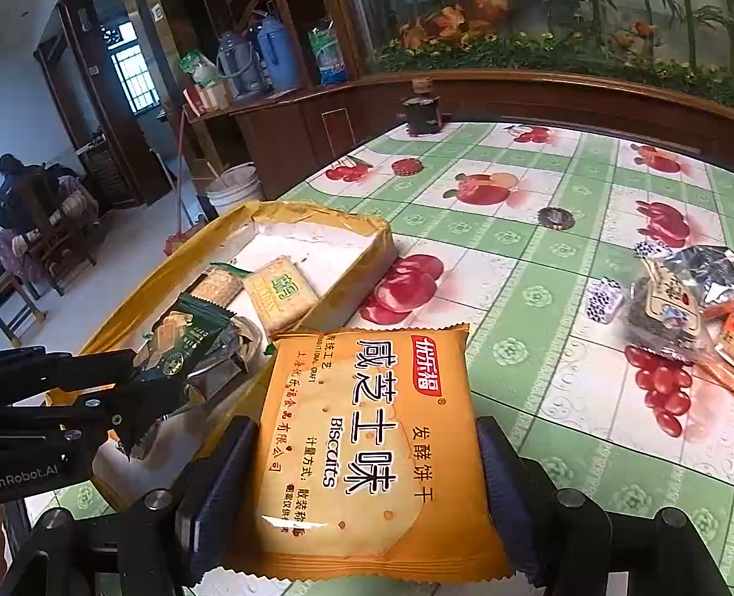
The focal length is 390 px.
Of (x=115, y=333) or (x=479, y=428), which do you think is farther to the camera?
(x=115, y=333)

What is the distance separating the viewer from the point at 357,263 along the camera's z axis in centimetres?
28.0

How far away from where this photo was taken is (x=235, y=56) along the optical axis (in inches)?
54.85

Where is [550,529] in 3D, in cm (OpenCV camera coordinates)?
(3.9, 4.8, 6.4)

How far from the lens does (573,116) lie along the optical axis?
0.99m

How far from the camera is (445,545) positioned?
0.262 ft

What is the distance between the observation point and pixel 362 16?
1.21 metres

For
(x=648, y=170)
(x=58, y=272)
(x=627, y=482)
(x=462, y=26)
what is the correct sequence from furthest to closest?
(x=58, y=272) > (x=462, y=26) > (x=648, y=170) > (x=627, y=482)

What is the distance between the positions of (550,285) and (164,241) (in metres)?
2.73

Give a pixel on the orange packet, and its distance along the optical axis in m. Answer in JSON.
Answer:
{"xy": [371, 448], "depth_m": 0.103}

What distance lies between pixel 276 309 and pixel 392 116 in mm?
1300

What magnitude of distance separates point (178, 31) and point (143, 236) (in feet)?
5.53

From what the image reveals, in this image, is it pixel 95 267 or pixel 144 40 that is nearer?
pixel 144 40

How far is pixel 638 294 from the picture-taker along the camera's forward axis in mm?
206

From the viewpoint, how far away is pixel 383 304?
0.30 m

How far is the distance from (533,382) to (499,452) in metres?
0.14

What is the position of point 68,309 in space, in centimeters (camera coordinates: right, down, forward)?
(-211.8, 4.4, 215.7)

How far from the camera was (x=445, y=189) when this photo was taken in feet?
1.39
